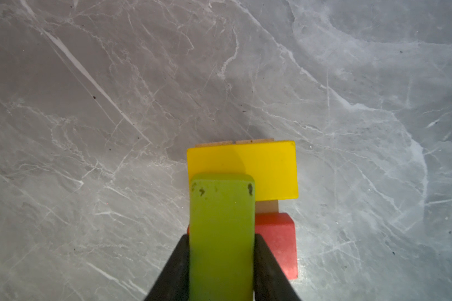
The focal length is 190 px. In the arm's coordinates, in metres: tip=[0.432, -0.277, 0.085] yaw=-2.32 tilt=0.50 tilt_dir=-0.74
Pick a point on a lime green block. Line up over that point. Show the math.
Lime green block: at (222, 211)
Spot straight below the gripper: (220, 245)
Gap right in the image ≈ 0.001 m
Gap up in the image ≈ 0.020 m
Image right, in the arm's axes = (cos(yaw), sin(yaw)) = (cos(-2.32), sin(-2.32)) = (-0.681, -0.732)
Image up, in the arm's axes = (-sin(yaw), cos(yaw)) = (0.732, -0.681)
Move = gap right · image right + gap up · image up = 0.001 · (-0.681, -0.732) + 0.020 · (0.732, -0.681) = (0.014, -0.014) m
New position = tip + move = (0.432, -0.277) + (0.014, -0.014) = (0.446, -0.291) m
Length of the move = √(0.014² + (-0.014)²) = 0.01980 m
Lined up already (within 0.02 m)? 0.01980 < 0.02, so yes
